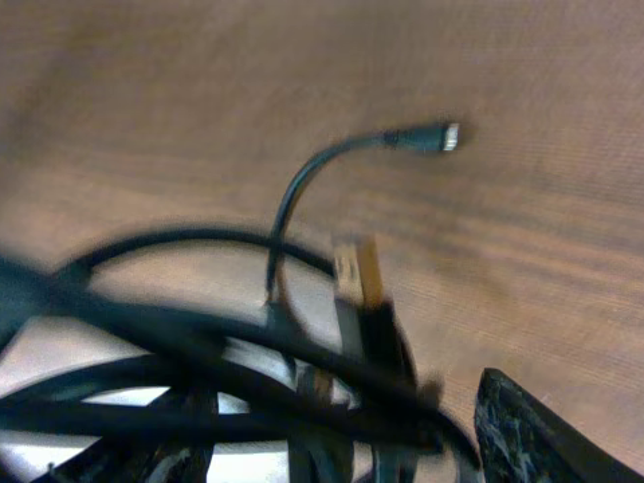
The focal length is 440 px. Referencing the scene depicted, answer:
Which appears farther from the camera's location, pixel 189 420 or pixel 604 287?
pixel 604 287

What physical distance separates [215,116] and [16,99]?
0.438 m

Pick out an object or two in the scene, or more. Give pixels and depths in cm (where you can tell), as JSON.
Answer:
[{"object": "cables", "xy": [189, 334]}, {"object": "small silver-tipped plug", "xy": [438, 134], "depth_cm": 23.9}, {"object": "gold plug", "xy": [357, 274]}]

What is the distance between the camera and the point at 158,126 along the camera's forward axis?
406 millimetres

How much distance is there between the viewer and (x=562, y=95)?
20.5 centimetres

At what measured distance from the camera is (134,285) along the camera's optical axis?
39.3 cm

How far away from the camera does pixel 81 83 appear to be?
0.514 metres

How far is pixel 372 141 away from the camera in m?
0.267

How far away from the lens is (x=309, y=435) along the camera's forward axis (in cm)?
8.7

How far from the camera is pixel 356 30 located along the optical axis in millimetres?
287

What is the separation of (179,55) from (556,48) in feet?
1.066

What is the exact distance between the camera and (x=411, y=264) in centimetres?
24.0

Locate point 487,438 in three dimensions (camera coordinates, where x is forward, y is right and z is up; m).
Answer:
(0.085, 0.033, -0.039)

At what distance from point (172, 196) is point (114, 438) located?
33.4 cm

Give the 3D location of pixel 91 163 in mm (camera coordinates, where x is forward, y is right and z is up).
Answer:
(471, -242, 83)

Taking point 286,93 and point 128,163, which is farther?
point 128,163

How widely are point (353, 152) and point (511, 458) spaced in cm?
22.1

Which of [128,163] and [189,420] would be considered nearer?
[189,420]
